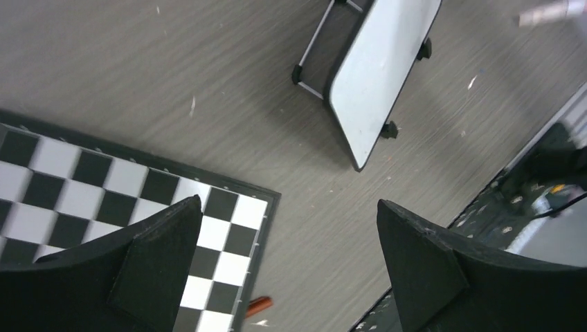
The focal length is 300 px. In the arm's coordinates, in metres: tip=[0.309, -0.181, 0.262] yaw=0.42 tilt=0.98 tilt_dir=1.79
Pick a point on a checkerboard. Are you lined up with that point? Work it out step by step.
Checkerboard: at (80, 190)
Spot straight below the gripper: (240, 196)
Gap right in the picture ≈ -0.172 m
Gap up in the picture ≈ 0.008 m
Picture right, in the arm's axes = (cos(yaw), sin(yaw)) = (cos(0.42), sin(0.42)) = (0.913, 0.408)
Picture up, in the arm's axes = (-sin(yaw), cos(yaw)) = (-0.408, 0.913)
Move = gap right · picture right + gap up · picture up = -0.172 · (0.913, 0.408) + 0.008 · (-0.408, 0.913) = (-0.160, -0.063) m
Target = tip + move = (0.309, -0.181) + (-0.160, -0.063) = (0.149, -0.244) m
Length of the move = √((-0.160)² + (-0.063)²) = 0.172 m
Lined up (within 0.02 m)? 0.172 ≥ 0.02, so no
